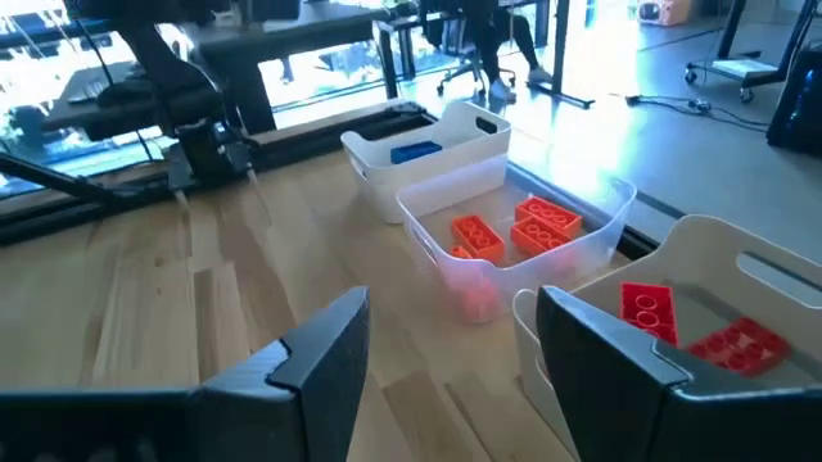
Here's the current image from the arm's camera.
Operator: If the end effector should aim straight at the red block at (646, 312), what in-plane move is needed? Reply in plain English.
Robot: Pointing the fingers straight at the red block at (646, 312) calls for a shift of 13.8 cm right and 9.0 cm down.
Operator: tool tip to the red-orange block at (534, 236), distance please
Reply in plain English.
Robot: Measured at the fingertips, my distance to the red-orange block at (534, 236) is 33.7 cm.
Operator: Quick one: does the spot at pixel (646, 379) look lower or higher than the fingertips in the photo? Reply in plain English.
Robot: In the photo, the spot at pixel (646, 379) appears lower than the fingertips.
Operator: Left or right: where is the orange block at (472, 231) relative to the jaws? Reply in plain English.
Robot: To line up with the orange block at (472, 231), the gripper must shift right.
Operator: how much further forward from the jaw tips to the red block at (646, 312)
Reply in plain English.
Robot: The remaining forward travel before the fingers are even with the red block at (646, 312) is 14.1 cm.
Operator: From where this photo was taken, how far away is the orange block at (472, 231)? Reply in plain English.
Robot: The distance between the lens and the orange block at (472, 231) is 44.2 cm.
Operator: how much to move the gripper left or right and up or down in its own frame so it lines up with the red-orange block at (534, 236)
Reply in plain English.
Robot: The in-plane displacement from the gripper axis to the red-orange block at (534, 236) amounts to 10.7 cm right and 10.0 cm down.
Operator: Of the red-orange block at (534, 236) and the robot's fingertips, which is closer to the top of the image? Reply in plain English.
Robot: The red-orange block at (534, 236) is nearer the top of the image than the robot's fingertips.
